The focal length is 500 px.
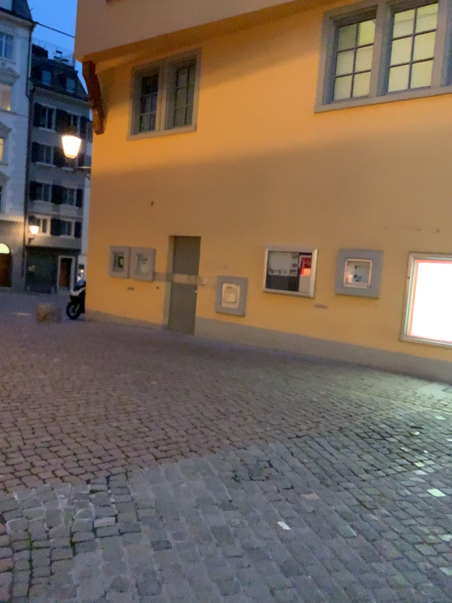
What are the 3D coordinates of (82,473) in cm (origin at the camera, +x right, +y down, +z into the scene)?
(-91, 113, 319)

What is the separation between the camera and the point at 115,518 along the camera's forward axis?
268 cm

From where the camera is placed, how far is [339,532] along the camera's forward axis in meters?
2.69

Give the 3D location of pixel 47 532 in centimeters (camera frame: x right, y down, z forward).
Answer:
(-89, 118, 250)

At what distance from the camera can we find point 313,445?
13.3ft

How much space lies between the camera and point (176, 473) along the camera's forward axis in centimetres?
330

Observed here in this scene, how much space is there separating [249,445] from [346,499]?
1.00m

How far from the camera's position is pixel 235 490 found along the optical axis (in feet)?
10.2

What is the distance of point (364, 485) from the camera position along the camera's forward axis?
10.9ft

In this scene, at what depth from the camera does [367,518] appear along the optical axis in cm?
287

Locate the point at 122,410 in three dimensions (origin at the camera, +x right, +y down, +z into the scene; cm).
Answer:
(-93, 104, 457)

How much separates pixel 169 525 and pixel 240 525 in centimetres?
38

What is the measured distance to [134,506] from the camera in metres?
2.82

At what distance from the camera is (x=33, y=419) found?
409 cm
